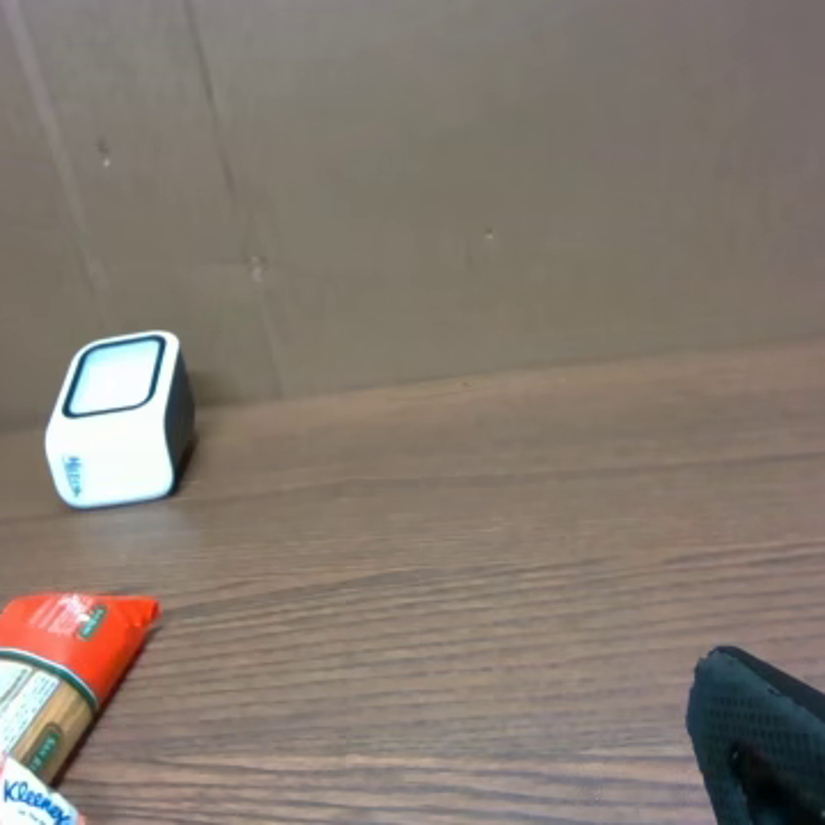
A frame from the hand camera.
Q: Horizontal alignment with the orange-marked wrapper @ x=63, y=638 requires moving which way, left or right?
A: Left
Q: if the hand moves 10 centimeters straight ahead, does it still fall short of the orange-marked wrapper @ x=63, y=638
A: Yep
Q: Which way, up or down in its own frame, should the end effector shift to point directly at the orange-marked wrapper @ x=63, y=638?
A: Down
